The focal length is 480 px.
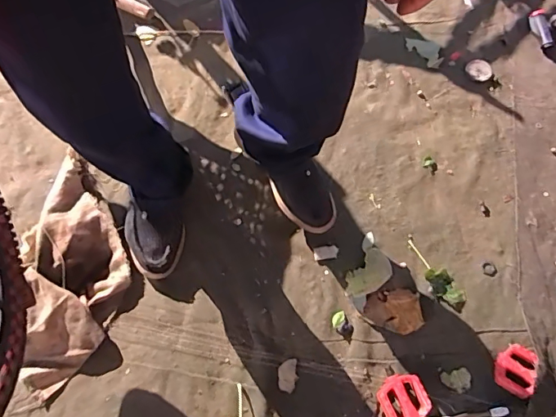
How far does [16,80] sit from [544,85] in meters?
1.043

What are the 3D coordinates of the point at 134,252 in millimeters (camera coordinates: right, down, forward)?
(-260, 79, 878)

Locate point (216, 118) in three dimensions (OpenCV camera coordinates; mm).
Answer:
(-133, -195, 1036)

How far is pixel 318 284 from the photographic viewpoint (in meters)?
0.895

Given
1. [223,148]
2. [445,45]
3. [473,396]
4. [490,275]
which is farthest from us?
[445,45]

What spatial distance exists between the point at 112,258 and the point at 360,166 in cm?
52.1

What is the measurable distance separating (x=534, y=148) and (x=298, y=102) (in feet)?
2.257

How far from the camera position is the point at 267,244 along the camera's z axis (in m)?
0.930

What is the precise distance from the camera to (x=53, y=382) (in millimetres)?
824

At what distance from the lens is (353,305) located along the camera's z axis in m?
0.876

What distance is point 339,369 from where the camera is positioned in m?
0.836

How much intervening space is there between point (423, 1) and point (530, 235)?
2.171ft

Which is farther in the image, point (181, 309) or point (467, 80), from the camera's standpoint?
point (467, 80)

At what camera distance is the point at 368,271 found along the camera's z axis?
0.894 meters

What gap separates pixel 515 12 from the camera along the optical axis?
114.1 cm

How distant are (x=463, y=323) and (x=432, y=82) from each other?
0.544 meters

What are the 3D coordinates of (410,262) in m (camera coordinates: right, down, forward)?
(0.253, 0.101, 0.902)

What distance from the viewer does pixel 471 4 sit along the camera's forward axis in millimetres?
1164

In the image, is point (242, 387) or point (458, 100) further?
point (458, 100)

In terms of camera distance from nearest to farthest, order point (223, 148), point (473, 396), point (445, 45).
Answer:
point (473, 396) < point (223, 148) < point (445, 45)

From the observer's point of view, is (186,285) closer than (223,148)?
Yes

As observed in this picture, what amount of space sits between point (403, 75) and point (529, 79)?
0.934 feet

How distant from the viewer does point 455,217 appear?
0.941 meters
